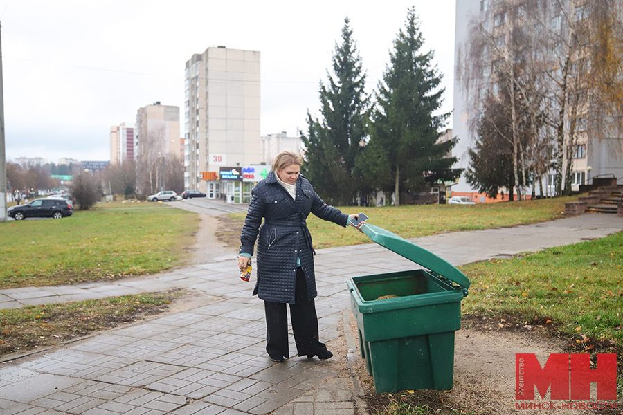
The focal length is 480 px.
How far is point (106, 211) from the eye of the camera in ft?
123

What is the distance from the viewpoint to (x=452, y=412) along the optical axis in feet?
10.3

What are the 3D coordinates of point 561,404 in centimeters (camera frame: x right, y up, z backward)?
(171, -135, -327)

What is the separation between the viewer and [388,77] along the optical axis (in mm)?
35469

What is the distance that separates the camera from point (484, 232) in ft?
50.5

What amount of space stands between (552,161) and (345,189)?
1498 cm

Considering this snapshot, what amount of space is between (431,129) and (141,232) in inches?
879

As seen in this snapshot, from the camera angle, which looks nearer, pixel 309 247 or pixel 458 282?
pixel 458 282

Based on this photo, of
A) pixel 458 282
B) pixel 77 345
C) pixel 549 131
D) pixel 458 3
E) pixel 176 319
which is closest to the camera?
pixel 458 282

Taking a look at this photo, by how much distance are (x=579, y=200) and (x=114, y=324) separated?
21.4 meters

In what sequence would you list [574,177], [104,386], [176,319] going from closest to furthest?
[104,386] → [176,319] → [574,177]

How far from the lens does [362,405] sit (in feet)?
10.9

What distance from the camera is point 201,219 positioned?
28094mm

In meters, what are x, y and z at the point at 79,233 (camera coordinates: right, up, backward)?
(-9.05, -1.01, -18.66)

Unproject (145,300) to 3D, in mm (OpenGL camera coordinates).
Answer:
(-2429, -1364, -6992)

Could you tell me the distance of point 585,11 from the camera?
24.3 metres

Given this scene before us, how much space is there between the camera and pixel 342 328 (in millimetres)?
5453

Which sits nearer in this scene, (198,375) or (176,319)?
(198,375)

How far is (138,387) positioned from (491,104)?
96.4ft

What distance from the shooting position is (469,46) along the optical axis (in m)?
29.1

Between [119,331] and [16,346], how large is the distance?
1013 mm

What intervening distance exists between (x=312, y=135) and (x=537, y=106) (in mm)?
18019

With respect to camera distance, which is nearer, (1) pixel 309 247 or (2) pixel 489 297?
(1) pixel 309 247
